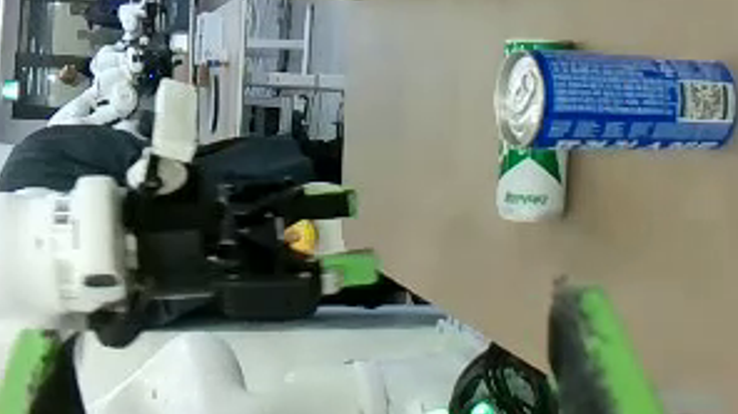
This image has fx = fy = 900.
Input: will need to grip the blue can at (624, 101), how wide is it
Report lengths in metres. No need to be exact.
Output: 0.05
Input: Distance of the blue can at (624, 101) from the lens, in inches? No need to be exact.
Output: 18
